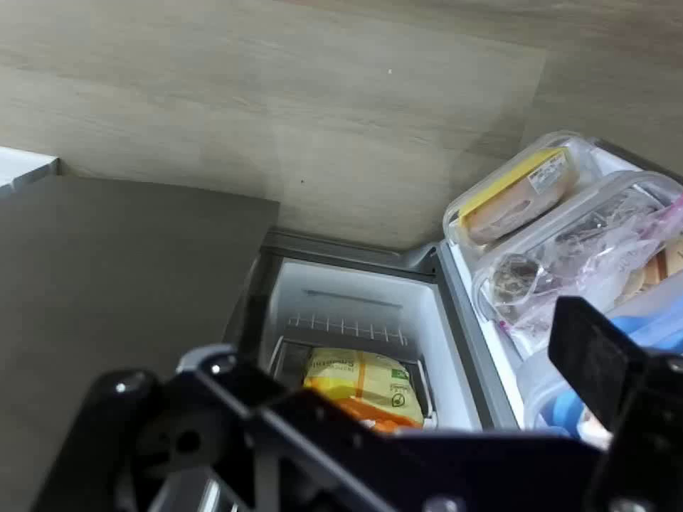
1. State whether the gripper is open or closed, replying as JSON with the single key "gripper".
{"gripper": "open"}
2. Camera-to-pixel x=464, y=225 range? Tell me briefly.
That's 92.6 cm.
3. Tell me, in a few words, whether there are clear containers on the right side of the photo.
Yes, there are.
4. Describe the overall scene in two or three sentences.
A view from a gripper looks down into an open fridge or freezer drawer with white inner walls and a grey rim, standing on a light wood-look floor. A yellow and orange packet lies inside, and the door shelf on the right holds clear containers, plastic wrapping and some blue items. Dark gripper parts cover much of the bottom of the photo.
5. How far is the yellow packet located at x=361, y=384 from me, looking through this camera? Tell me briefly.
Its depth is about 90.0 cm.
